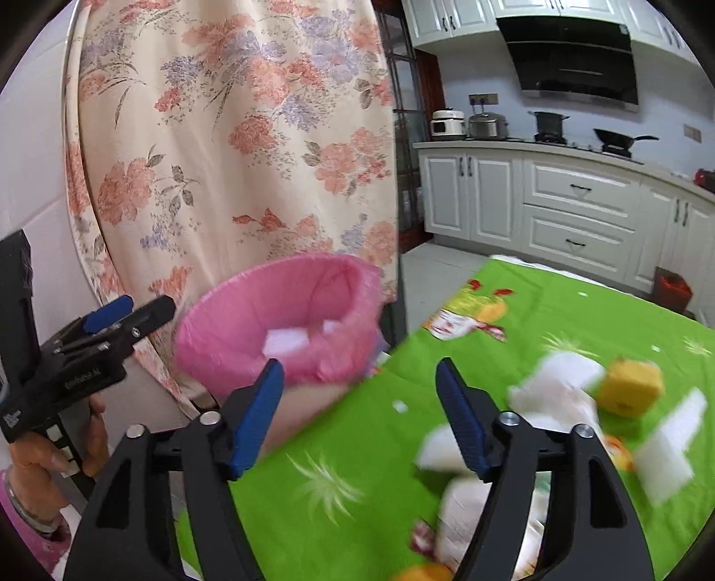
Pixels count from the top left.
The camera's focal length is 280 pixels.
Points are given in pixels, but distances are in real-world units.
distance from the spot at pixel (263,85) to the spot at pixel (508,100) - 202.4 cm
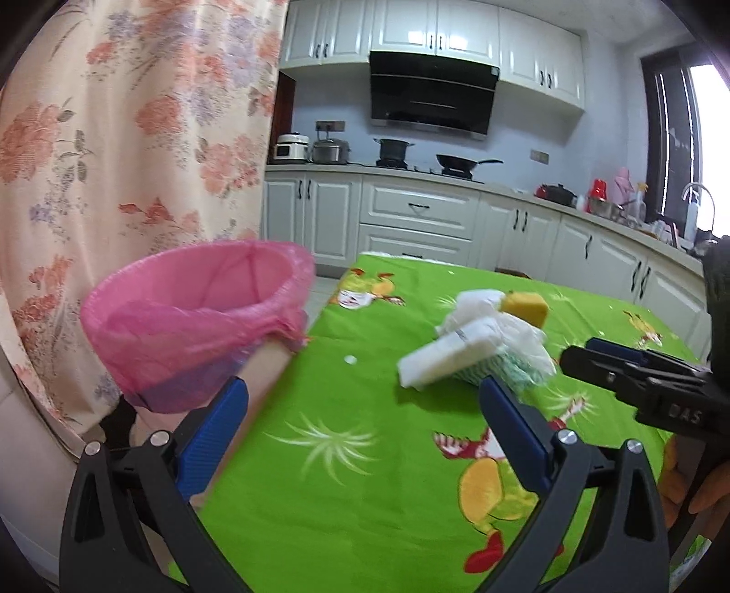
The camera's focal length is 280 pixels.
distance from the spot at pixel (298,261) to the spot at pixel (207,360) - 14.0 cm
